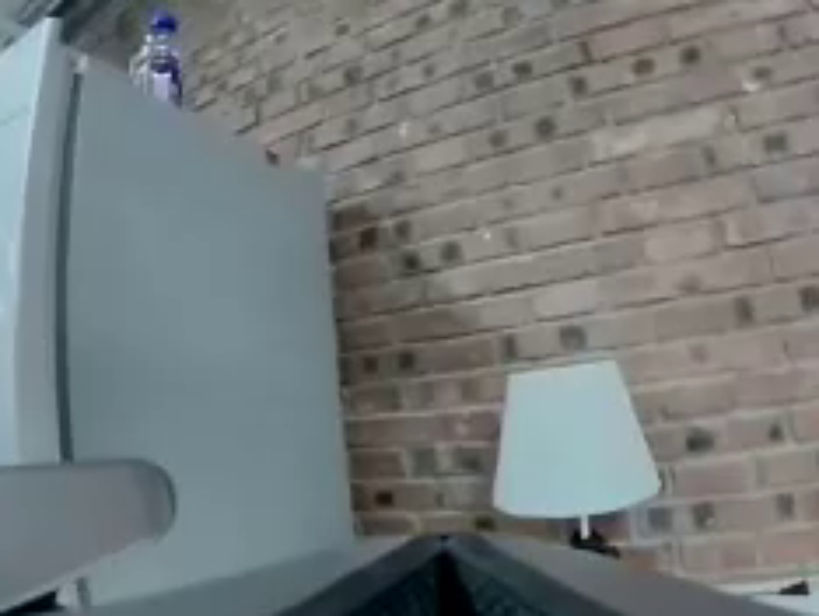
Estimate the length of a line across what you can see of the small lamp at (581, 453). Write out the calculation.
Real size ≈ 18.1 cm
Endpoints: (503, 444), (652, 462)
Size in the image = √((652 − 503)² + (462 − 444)²) = 150 px
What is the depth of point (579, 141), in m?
0.825
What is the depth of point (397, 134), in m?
0.961
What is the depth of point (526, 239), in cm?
84.3
